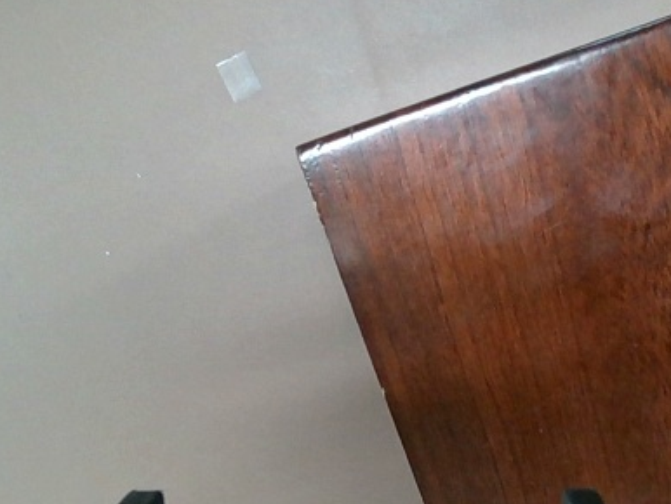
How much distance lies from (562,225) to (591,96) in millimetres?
54

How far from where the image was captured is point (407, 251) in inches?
11.23

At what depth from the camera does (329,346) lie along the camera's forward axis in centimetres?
51.4

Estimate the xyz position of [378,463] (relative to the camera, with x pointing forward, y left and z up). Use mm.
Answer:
(522, -34, -165)

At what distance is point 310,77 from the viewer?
487mm

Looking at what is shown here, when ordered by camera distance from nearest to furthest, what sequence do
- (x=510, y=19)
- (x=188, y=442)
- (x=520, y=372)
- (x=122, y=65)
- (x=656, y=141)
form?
(x=656, y=141)
(x=520, y=372)
(x=510, y=19)
(x=122, y=65)
(x=188, y=442)

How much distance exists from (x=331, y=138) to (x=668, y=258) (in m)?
0.151

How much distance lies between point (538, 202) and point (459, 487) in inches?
5.19

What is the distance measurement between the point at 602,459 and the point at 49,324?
423mm

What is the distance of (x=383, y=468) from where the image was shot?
0.522m

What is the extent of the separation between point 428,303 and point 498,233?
0.138ft

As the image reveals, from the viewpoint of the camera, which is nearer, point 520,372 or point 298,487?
point 520,372

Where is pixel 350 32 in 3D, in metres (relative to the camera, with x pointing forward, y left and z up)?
(0.479, -0.011, 0.155)

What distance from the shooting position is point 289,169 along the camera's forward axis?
1.637 feet

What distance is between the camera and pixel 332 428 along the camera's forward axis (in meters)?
0.523

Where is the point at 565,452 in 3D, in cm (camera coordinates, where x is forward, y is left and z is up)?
(28.9, -10.2, -8.9)

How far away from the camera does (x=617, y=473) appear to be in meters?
0.287

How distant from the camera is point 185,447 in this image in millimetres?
541

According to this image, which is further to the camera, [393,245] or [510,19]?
[510,19]

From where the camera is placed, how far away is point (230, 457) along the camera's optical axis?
53.8cm

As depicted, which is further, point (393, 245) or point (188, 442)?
point (188, 442)

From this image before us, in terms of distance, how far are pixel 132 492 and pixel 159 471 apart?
1.382ft

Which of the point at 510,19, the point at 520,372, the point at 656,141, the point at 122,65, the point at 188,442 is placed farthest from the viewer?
the point at 188,442
